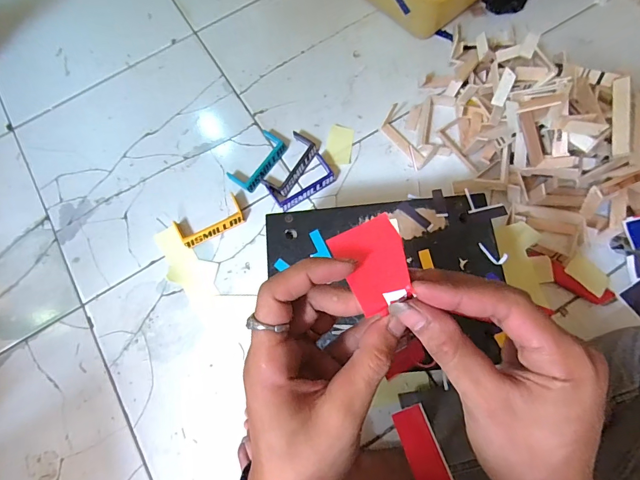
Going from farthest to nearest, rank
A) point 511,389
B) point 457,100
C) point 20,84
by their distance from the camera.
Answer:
point 20,84, point 457,100, point 511,389

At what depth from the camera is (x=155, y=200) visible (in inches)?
24.99

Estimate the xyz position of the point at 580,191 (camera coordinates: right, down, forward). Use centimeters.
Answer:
(40.3, -7.5, 57.2)

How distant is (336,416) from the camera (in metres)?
0.19

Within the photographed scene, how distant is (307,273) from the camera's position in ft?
0.64

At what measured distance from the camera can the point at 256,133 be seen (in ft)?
2.14

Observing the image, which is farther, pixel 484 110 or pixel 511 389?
pixel 484 110

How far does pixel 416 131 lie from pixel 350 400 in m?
0.54

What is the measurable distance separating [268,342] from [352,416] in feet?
0.19

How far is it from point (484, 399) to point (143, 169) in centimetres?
64.8

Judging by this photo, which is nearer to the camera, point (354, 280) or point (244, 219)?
point (354, 280)

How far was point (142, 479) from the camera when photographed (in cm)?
50.5

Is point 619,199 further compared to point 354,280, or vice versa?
point 619,199

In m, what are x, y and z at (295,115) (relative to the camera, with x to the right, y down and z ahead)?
(-0.044, -0.222, 0.660)

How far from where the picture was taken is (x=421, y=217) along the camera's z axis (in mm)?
456

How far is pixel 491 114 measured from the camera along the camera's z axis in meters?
0.58

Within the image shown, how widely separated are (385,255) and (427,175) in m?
0.45

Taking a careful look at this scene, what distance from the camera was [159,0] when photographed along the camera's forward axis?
747mm

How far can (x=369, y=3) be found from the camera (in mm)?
716

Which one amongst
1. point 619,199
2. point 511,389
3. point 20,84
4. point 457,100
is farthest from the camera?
point 20,84

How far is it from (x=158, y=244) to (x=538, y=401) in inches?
22.62

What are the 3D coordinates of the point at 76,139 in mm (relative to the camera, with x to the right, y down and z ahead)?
(-446, -184, 678)

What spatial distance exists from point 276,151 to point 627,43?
0.65 metres
